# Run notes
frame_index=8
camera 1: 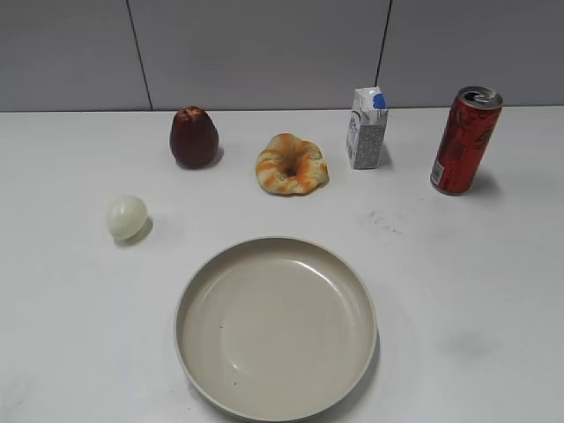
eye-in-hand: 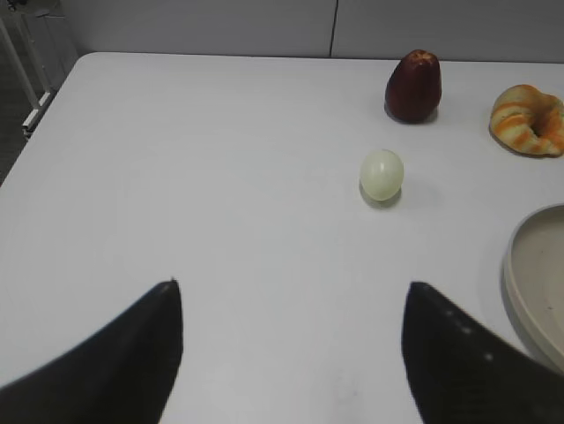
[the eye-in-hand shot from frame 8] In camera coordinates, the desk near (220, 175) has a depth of 0.520 m.
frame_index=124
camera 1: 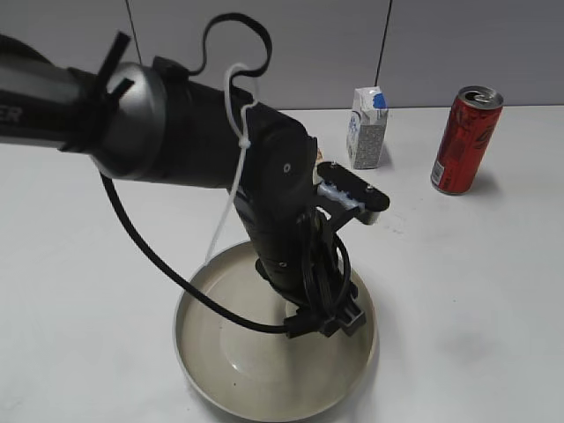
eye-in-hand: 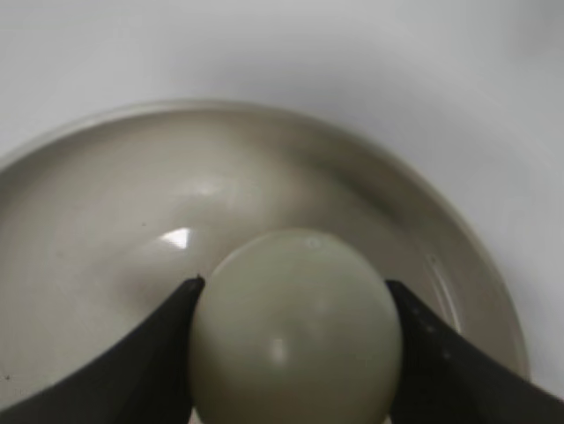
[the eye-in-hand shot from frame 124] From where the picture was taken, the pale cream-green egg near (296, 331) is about 0.088 m away.
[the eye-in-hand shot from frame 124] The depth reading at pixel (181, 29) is 0.172 m.
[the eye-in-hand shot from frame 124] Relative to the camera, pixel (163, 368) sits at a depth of 0.082 m.
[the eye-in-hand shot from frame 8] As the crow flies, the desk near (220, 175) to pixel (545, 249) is 0.355 m.
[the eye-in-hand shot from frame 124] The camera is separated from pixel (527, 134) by 0.197 m.
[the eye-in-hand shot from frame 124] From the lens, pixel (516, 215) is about 0.198 m away.
